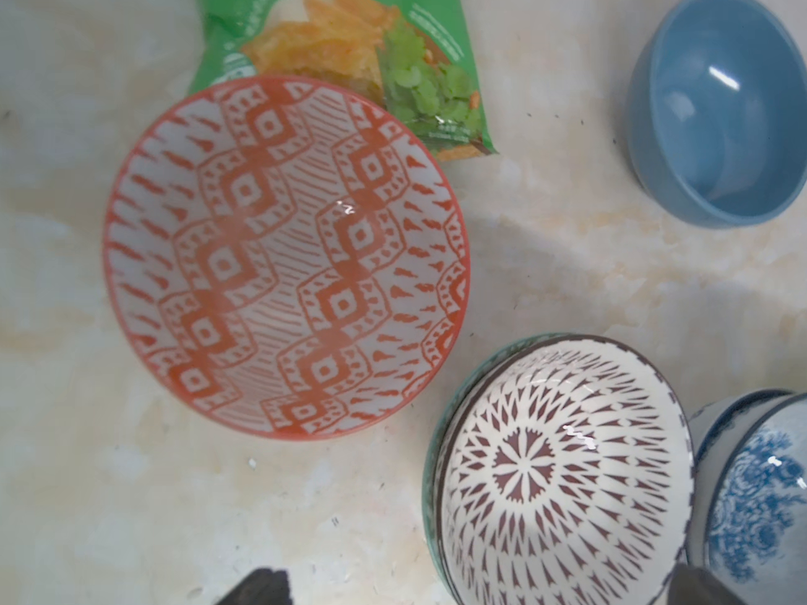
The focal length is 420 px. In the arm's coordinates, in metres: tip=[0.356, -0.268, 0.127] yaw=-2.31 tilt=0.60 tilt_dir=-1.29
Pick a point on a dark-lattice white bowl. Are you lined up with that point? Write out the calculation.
Dark-lattice white bowl: pixel (561, 497)
Going straight down, the gripper lands at: (382, 457)
Offset right in the image ≈ 0.081 m
Offset up in the image ≈ -0.018 m
Image right, in the arm's axes = (cos(yaw), sin(yaw)) = (cos(-2.31), sin(-2.31)) = (-0.674, -0.739)
Image up, in the arm's axes = (-sin(yaw), cos(yaw)) = (0.739, -0.674)
Move = offset right × image right + offset up × image up = 0.081 × (-0.674, -0.739) + (-0.018) × (0.739, -0.674) = (-0.068, -0.048) m
Target = tip + move = (0.356, -0.268) + (-0.068, -0.048) = (0.288, -0.316) m
Length of the move = √((-0.068)² + (-0.048)²) = 0.083 m
Lined up (within 0.02 m)? 0.083 ≥ 0.02, so no
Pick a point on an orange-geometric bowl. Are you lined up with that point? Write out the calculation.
Orange-geometric bowl: pixel (284, 256)
Going straight down, the gripper lands at: (382, 457)
Offset right in the image ≈ -0.042 m
Offset up in the image ≈ 0.083 m
Image right, in the arm's axes = (cos(yaw), sin(yaw)) = (cos(-2.31), sin(-2.31)) = (-0.674, -0.739)
Image up, in the arm's axes = (-sin(yaw), cos(yaw)) = (0.739, -0.674)
Move = offset right × image right + offset up × image up = -0.042 × (-0.674, -0.739) + 0.083 × (0.739, -0.674) = (0.090, -0.025) m
Target = tip + move = (0.356, -0.268) + (0.090, -0.025) = (0.446, -0.293) m
Length of the move = √(0.090² + (-0.025)²) = 0.093 m
Lined up (within 0.02 m)? 0.093 ≥ 0.02, so no
